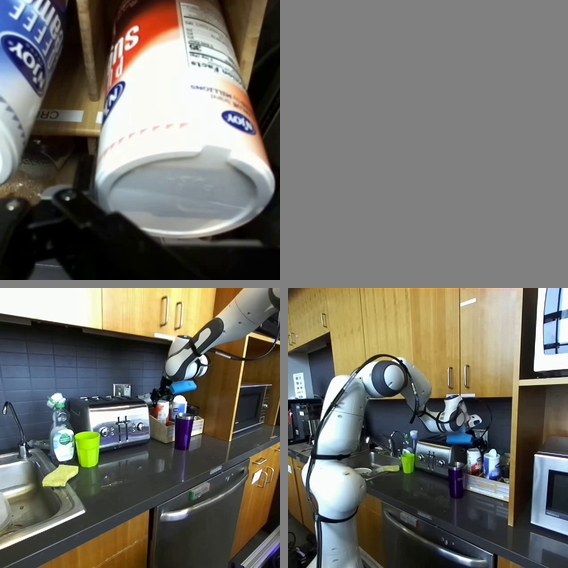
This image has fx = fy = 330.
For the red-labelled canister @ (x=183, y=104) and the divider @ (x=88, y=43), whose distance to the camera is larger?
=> The divider sits farther back.
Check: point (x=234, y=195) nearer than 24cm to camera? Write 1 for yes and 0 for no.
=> 1
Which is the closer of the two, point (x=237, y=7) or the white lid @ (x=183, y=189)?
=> It's the white lid @ (x=183, y=189).
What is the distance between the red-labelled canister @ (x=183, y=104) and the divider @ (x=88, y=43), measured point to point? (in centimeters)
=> roughly 10.8cm
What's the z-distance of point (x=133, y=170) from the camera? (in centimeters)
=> Depth: 12.4cm.
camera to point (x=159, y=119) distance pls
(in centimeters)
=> It's roughly 12.5cm from the lens.
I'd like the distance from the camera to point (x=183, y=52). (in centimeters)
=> Roughly 14.8cm from the viewpoint.
